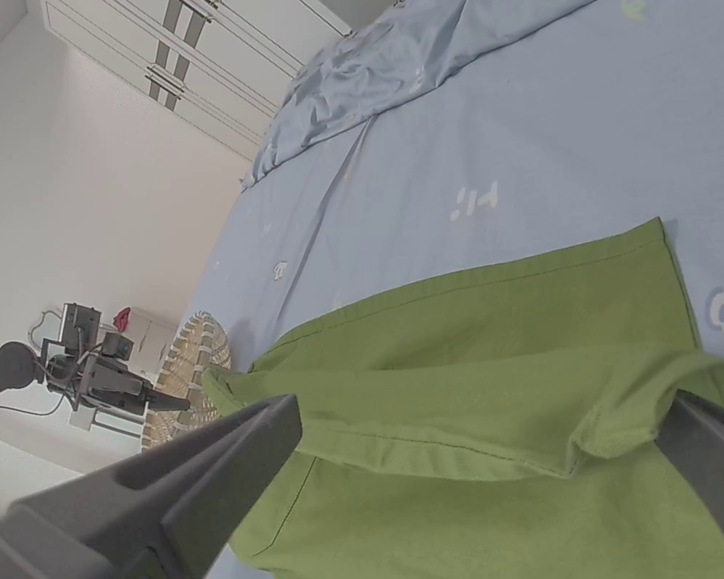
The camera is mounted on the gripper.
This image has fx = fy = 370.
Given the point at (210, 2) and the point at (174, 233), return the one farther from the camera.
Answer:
The point at (174, 233) is farther.
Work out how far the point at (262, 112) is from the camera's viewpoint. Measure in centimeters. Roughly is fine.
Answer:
182 cm, roughly.
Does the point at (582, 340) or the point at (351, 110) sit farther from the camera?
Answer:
the point at (351, 110)
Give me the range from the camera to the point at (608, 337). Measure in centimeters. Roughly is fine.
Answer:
17 cm.
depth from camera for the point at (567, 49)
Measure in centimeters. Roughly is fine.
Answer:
Somewhere near 27 cm.
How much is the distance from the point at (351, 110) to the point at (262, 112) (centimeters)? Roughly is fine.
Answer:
Estimated: 139 cm.
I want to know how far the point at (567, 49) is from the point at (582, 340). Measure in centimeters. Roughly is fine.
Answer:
About 28 cm apart.
